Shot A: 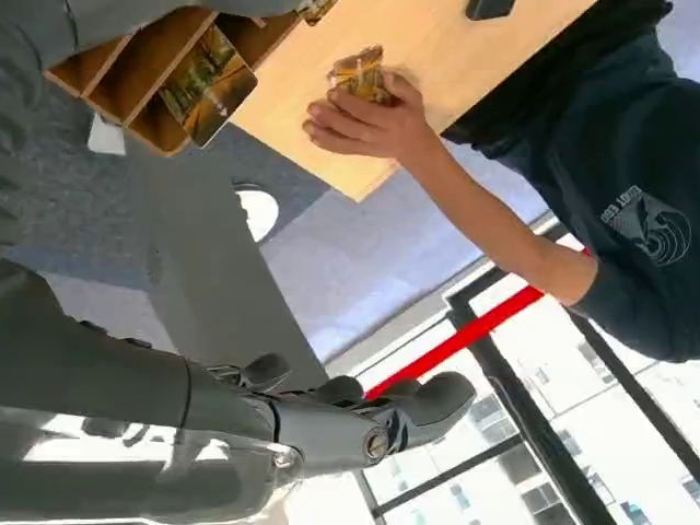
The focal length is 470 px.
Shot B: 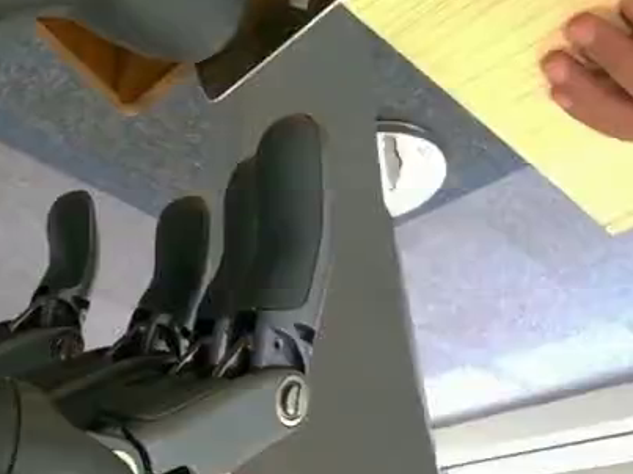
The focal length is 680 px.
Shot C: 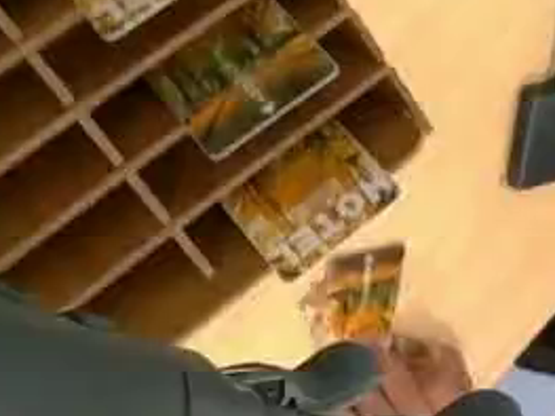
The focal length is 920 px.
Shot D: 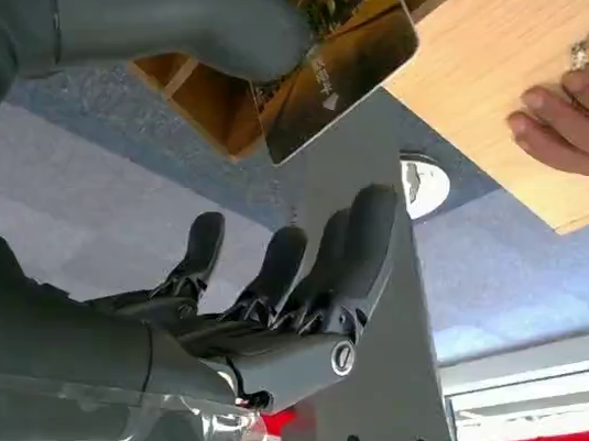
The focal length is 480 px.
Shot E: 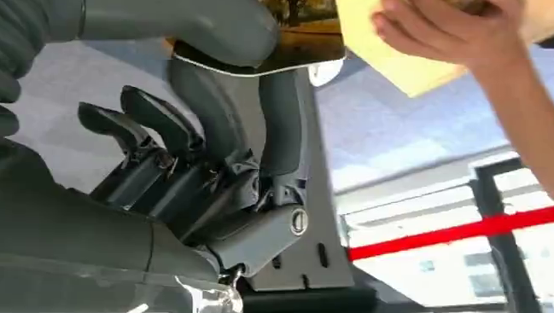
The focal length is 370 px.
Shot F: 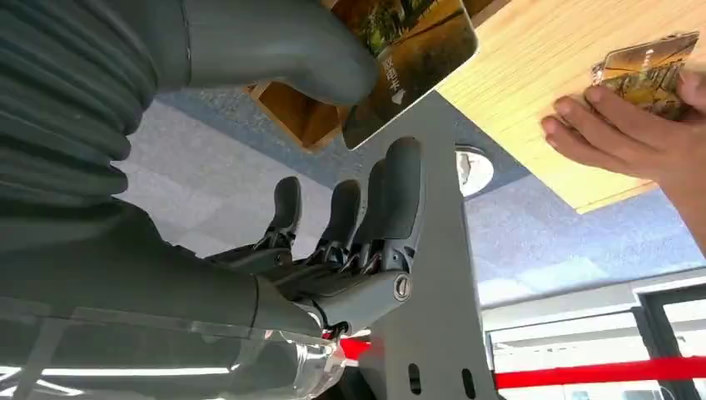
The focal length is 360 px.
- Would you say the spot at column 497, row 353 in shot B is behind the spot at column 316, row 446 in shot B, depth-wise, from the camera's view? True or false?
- True.
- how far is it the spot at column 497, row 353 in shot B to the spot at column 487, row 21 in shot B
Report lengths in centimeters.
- 245.3 centimetres.
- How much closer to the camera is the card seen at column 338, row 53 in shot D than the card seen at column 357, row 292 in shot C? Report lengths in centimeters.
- 44.4 centimetres.
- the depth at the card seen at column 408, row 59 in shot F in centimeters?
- 11.6 centimetres.
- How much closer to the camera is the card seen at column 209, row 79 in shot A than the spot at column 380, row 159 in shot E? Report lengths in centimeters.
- 253.2 centimetres.
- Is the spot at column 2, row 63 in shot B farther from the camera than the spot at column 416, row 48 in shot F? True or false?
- True.
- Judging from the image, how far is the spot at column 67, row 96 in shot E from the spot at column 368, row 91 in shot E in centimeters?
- 145.6 centimetres.
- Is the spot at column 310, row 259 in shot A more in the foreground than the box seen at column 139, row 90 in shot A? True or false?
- False.
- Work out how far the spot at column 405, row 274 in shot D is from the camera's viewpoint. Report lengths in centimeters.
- 82.5 centimetres.
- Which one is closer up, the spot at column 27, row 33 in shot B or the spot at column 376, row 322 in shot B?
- The spot at column 376, row 322 in shot B.
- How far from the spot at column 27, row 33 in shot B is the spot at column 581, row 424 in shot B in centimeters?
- 277.2 centimetres.
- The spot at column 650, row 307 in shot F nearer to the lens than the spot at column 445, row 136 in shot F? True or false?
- False.
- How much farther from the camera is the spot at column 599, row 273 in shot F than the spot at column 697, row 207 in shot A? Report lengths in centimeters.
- 178.1 centimetres.
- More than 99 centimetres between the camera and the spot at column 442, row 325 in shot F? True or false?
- False.
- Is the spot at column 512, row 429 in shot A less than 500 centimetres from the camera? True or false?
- True.
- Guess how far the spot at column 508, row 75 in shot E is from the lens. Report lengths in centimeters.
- 39.6 centimetres.
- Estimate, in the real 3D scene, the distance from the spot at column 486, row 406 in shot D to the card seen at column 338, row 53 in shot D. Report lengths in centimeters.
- 369.9 centimetres.
